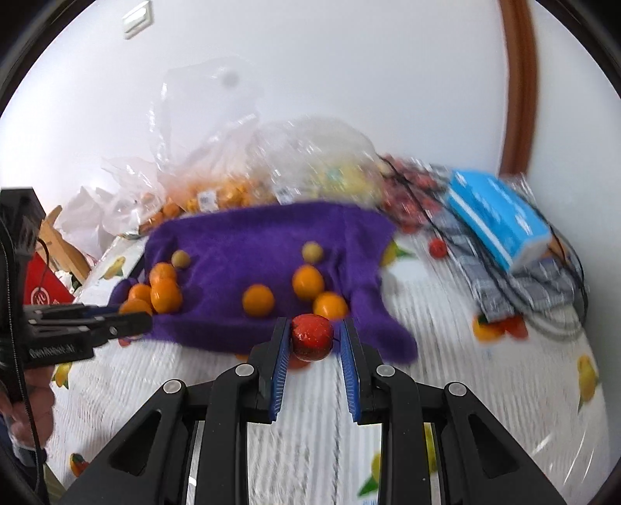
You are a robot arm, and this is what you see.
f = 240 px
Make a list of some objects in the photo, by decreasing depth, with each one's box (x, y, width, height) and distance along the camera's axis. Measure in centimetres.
orange fruit: [161, 202, 21, 17]; 43.5 cm
clear plastic bag: [102, 158, 63, 77]; 36.5 cm
purple cloth: [145, 202, 272, 160]; 33.2 cm
small yellowish-brown fruit: [171, 250, 20, 19]; 30.6 cm
clear plastic bag: [248, 117, 134, 90]; 30.2 cm
small yellowish-brown fruit: [302, 241, 22, 23]; 28.2 cm
orange fruit: [149, 262, 28, 25]; 27.3 cm
clear plastic bag: [149, 58, 125, 155]; 27.2 cm
orange fruit: [292, 265, 33, 36]; 24.0 cm
orange fruit: [151, 278, 32, 36]; 23.9 cm
orange fruit: [242, 284, 33, 33]; 23.3 cm
orange fruit: [313, 292, 36, 29]; 21.1 cm
blue tissue pack: [446, 170, 106, 102]; 20.2 cm

